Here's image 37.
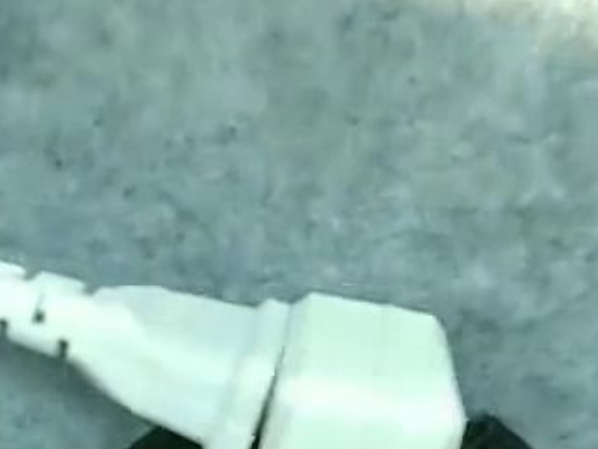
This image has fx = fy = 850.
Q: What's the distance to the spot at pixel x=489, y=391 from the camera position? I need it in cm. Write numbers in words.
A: eleven centimetres
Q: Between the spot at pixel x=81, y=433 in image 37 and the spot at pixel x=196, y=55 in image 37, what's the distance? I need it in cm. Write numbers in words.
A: five centimetres
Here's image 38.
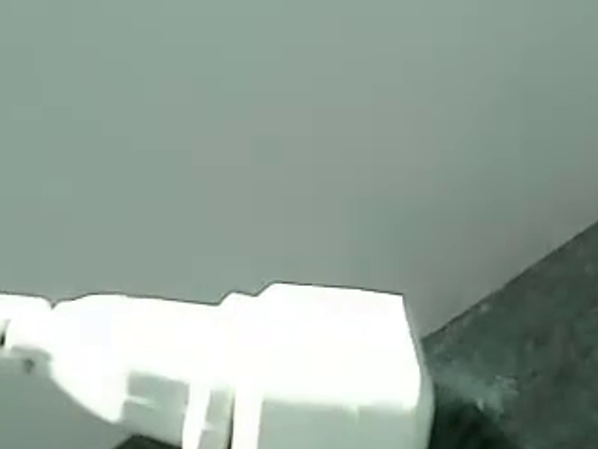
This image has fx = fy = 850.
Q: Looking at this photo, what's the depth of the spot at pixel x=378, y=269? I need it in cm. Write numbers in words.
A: thirty-one centimetres
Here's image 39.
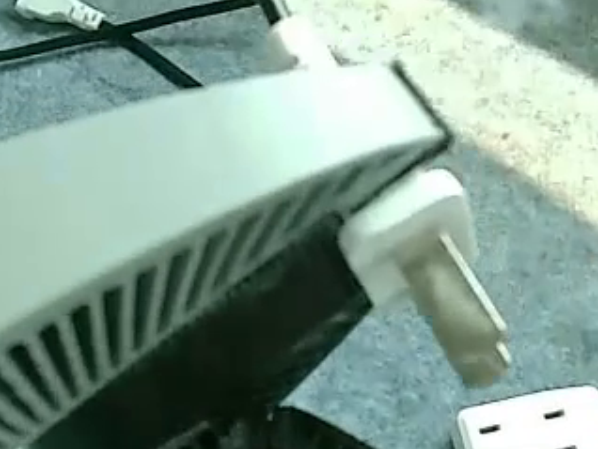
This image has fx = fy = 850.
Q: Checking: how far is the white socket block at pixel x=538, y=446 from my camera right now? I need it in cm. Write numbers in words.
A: twenty-six centimetres
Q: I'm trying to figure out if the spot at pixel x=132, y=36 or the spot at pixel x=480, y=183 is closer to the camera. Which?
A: the spot at pixel x=480, y=183
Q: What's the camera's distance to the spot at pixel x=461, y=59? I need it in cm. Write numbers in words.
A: thirty-seven centimetres
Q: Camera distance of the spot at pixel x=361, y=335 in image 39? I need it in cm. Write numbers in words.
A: thirty-one centimetres
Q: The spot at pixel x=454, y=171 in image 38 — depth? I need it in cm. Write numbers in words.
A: twenty-eight centimetres
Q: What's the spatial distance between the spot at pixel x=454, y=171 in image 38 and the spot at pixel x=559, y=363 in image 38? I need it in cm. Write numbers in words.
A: seven centimetres
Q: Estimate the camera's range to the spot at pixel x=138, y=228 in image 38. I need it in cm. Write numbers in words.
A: thirty centimetres
